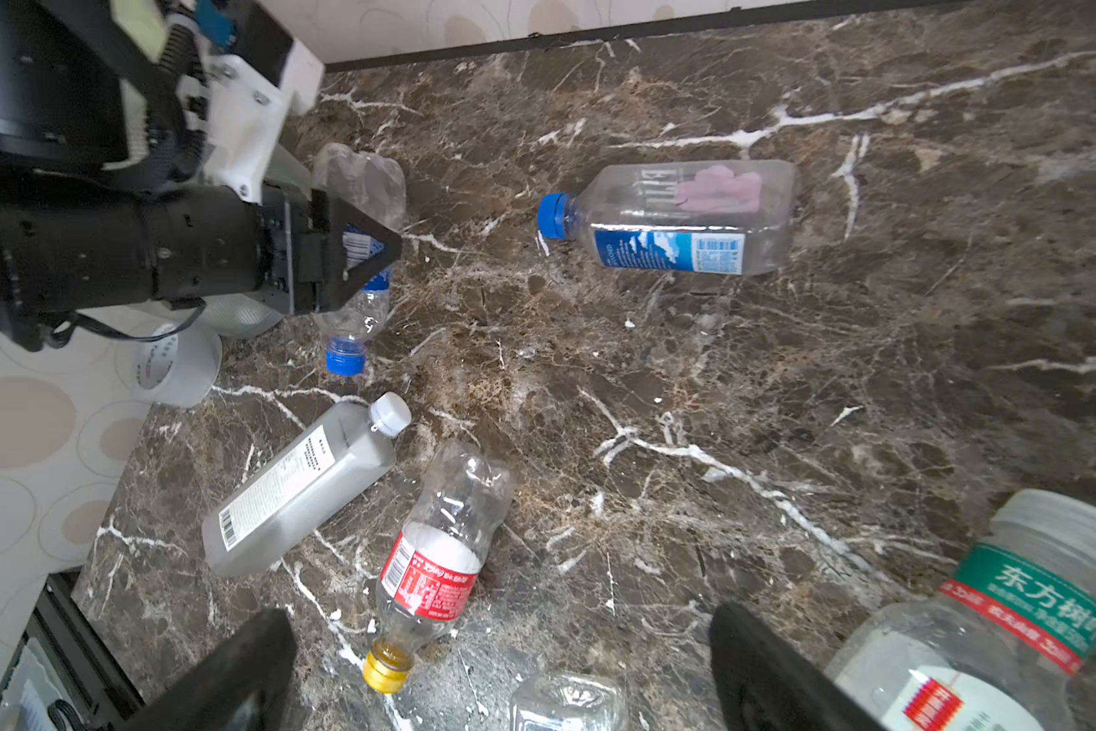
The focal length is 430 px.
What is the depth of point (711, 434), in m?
0.28
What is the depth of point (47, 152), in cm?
16.6
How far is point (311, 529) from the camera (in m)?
0.38
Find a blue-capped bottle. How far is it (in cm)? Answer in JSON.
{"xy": [362, 178], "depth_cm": 29.7}
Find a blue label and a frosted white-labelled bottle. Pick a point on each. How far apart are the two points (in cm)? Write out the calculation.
Blue label: pixel (684, 250), depth ≈ 27.1 cm
Frosted white-labelled bottle: pixel (336, 460), depth ≈ 33.1 cm
Difference in the image plane ≈ 27.5 cm
Depth difference = 33.1 - 27.1 = 6.0 cm
Total distance = √(difference in the image plane² + depth difference²) = √(27.5² + 6.0²) = 28.1 cm
